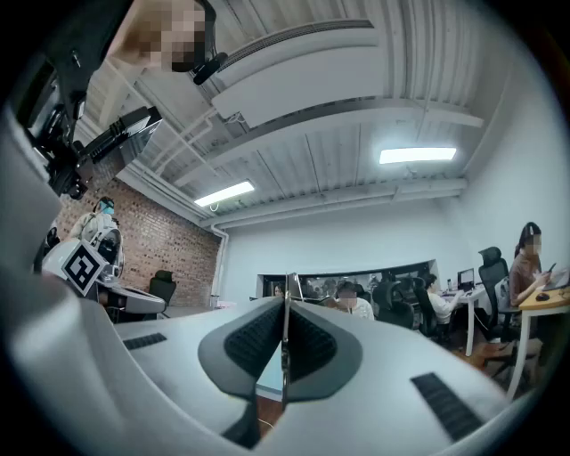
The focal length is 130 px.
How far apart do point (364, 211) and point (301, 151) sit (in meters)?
1.635

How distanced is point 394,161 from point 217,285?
3.623m

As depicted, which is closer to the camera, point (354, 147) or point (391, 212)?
point (354, 147)

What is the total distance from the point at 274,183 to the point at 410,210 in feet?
8.652

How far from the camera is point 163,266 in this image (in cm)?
188.6

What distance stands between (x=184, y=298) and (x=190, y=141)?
9.085 ft

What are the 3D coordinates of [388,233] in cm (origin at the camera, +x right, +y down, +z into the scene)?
(185.9, 13.6, 205.8)

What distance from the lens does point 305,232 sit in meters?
2.656

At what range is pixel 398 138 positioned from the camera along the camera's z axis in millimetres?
1327

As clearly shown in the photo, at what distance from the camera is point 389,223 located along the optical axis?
2.110 meters

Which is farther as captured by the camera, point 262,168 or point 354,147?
point 262,168

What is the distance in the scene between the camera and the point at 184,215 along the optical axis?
7.956 feet

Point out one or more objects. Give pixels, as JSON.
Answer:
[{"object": "strip", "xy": [288, 286]}]

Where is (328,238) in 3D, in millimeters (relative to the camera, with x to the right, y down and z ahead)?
(812, 227, 2455)

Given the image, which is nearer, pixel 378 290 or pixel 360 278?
pixel 378 290

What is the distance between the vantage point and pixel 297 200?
2187 mm

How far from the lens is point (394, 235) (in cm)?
200.2

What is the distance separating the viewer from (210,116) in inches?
39.52
